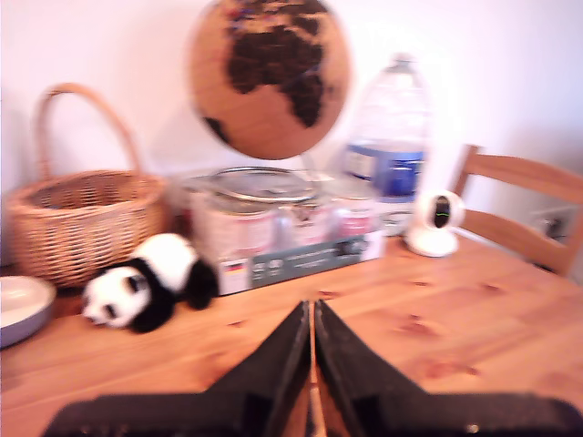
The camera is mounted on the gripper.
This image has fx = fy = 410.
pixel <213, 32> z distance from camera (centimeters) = 50.3
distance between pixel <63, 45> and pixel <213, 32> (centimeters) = 25.3
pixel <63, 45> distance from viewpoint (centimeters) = 59.5
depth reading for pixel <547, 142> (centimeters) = 120.1
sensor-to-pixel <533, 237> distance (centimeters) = 83.6
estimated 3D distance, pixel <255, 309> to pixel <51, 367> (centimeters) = 23.5
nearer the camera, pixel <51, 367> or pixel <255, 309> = pixel <51, 367>
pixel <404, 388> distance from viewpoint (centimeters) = 8.0
